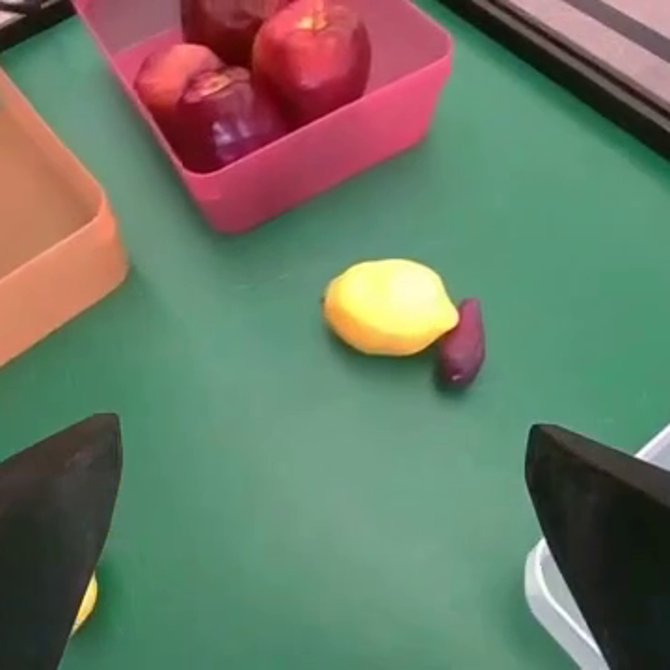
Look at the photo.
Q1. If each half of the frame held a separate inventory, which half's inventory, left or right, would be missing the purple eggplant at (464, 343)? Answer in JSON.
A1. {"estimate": "left"}

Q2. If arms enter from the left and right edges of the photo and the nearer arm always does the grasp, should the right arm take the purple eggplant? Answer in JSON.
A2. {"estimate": "yes"}

